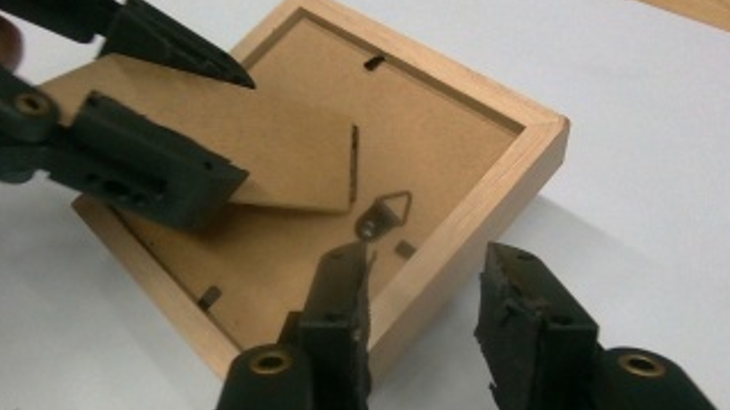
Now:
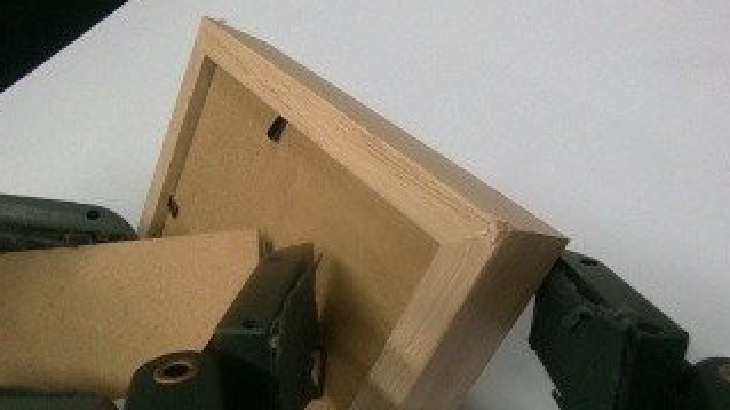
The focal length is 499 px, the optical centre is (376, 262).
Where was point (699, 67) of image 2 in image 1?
[609, 75]
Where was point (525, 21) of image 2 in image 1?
[475, 14]
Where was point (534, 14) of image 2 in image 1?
[483, 11]
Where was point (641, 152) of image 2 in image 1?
hidden
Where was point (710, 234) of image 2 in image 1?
[612, 196]
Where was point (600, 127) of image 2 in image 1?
hidden
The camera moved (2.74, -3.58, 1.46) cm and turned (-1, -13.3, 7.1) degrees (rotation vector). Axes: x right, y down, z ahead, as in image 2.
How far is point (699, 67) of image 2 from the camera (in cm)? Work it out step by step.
Same point in image 1: (609, 75)
Lens distortion: small
Corrected for the turn = (609, 75) rotated by (1, 13.3, -7.1) degrees = (741, -3)
Shift in y = -3 - 67 = -70 px
Pixels from centre = -3 - 262 = -265 px
Depth = (focal length * move down - pixels from centre * move ahead) / shift = (499 * (-3.58) - (-265) * 1.46) / (-70) = (-1786.42 - (-386.9)) / (-70) = -1399.52 / (-70) = 20.0 cm
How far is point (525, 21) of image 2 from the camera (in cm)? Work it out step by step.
Same point in image 1: (475, 14)
Lens distortion: small
Corrected for the turn = (475, 14) rotated by (1, 13.3, -7.1) degrees = (569, -34)
Shift in y = -34 - 21 = -55 px
Pixels from centre = -34 - 262 = -296 px
Depth = (focal length * move down - pixels from centre * move ahead) / shift = (499 * (-3.58) - (-296) * 1.46) / (-55) = (-1786.42 - (-432.16)) / (-55) = -1354.26 / (-55) = 24.6 cm
